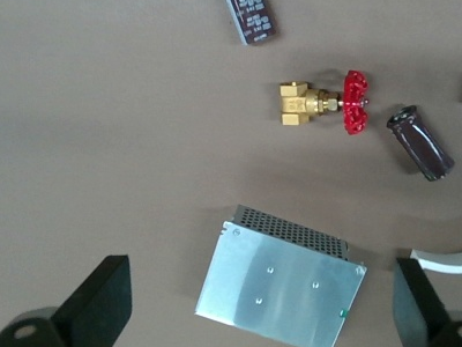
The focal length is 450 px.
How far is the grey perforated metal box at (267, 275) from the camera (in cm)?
39.5
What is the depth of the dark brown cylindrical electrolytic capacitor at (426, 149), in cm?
37.6
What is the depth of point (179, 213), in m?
0.42
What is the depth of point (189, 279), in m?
0.44
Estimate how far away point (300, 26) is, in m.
0.38
